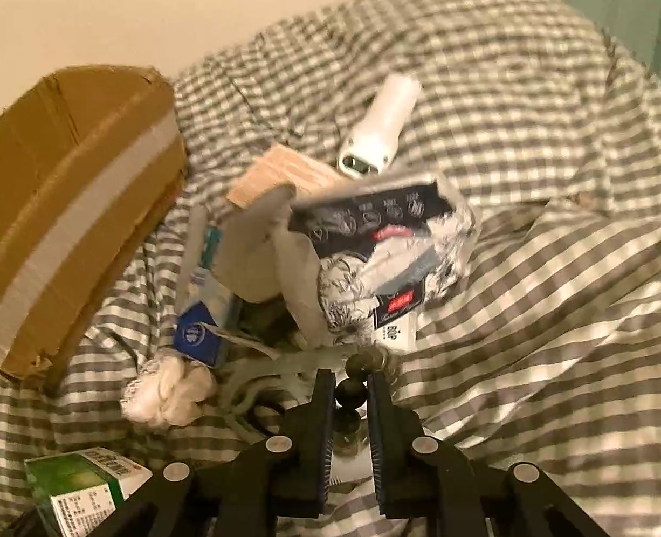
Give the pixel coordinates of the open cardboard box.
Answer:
(43,234)

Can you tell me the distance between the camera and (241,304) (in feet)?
0.807

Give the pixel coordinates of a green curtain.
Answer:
(646,13)

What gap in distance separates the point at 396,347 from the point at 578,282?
12.2cm

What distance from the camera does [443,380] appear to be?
0.196 m

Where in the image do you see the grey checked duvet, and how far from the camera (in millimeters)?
(566, 310), 155 millimeters

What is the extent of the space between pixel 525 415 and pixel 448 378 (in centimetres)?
5.9

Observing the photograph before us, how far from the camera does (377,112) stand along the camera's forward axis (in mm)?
236

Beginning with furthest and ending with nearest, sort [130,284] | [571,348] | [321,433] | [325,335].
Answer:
[130,284], [325,335], [571,348], [321,433]

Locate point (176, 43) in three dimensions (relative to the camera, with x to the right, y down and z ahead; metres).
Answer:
(-0.221, -0.321, 0.354)

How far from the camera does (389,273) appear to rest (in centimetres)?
18.5

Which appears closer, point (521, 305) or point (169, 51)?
point (521, 305)

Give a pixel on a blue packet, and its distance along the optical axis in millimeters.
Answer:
[200, 331], 245 millimeters

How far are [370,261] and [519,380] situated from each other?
108 millimetres

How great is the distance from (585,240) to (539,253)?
3.1 cm

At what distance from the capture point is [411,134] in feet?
0.818

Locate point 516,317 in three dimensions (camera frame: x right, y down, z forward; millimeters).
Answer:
(110, 28, 175)

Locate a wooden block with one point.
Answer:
[280, 175]

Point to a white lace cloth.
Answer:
(167,391)

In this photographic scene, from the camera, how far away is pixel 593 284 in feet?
0.479

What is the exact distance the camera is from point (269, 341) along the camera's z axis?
0.233m

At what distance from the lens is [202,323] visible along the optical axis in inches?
9.63

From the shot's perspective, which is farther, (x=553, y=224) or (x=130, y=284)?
(x=130, y=284)
